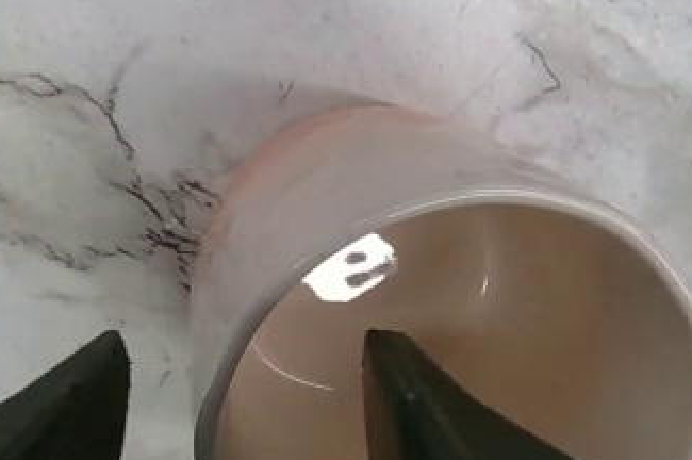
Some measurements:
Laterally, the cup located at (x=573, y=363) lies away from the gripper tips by sixty-eight millimetres to the right.
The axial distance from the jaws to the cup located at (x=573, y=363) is twelve millimetres.
